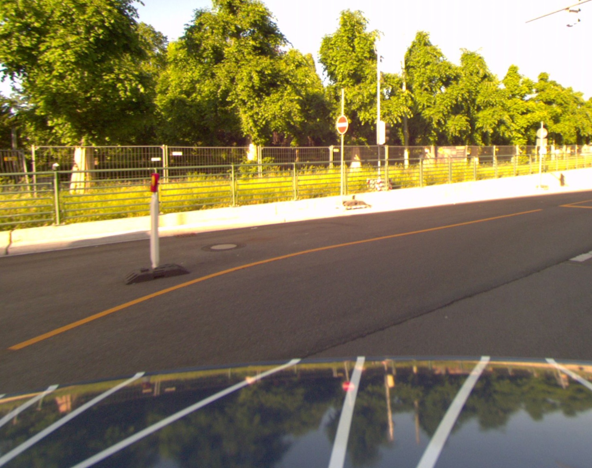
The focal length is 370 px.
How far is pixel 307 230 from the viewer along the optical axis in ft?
33.6

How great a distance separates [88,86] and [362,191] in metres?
10.1

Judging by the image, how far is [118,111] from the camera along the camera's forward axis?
1714cm

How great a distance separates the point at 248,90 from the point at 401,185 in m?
8.03

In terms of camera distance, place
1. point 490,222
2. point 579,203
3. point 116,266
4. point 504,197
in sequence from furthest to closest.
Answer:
point 504,197 → point 579,203 → point 490,222 → point 116,266

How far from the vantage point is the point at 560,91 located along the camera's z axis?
3356cm

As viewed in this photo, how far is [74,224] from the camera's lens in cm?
1035

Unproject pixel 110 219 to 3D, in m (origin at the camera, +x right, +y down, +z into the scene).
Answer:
(-4.31, -0.45, 9.88)

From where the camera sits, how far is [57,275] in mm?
7288

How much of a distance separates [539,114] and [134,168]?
3687cm

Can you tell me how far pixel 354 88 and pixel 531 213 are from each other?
13745mm

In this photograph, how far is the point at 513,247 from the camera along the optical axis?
6.90 m

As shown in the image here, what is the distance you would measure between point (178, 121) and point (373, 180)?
13.4 meters

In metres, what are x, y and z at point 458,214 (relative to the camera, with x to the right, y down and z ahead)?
(5.69, -0.64, 12.08)

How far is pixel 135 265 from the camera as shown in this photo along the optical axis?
756 cm

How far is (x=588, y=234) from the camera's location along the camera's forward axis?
7.79m

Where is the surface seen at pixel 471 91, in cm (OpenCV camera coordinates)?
(1412, -1125, 2623)

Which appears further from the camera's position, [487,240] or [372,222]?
[372,222]

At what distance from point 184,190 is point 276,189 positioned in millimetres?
2967

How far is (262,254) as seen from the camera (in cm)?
780

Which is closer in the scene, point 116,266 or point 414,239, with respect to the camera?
point 116,266

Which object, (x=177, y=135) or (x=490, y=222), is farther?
(x=177, y=135)

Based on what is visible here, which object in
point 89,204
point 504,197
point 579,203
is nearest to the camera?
point 89,204
